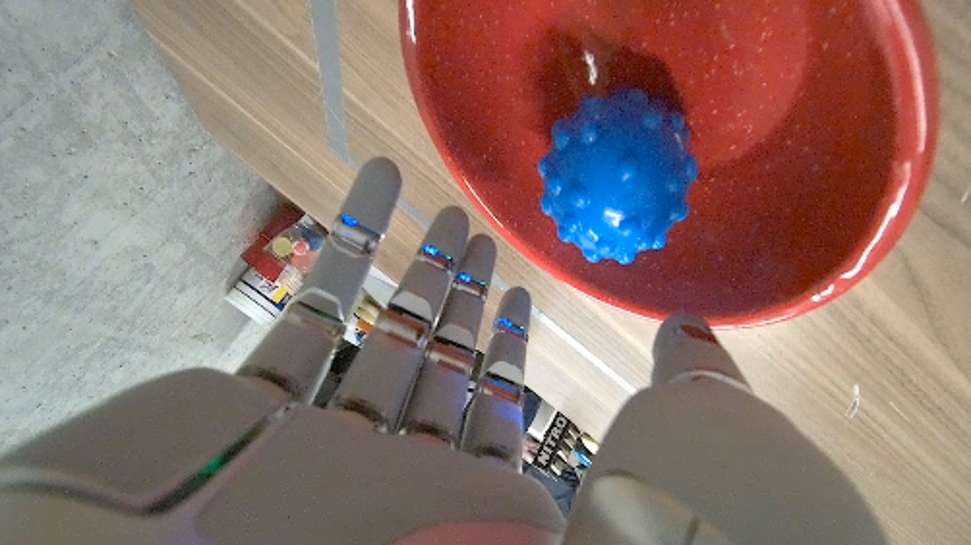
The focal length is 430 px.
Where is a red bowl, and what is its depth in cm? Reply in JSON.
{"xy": [474, 114], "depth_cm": 18.7}
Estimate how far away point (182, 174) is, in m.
0.60
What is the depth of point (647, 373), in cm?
38.4
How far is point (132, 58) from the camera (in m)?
0.44
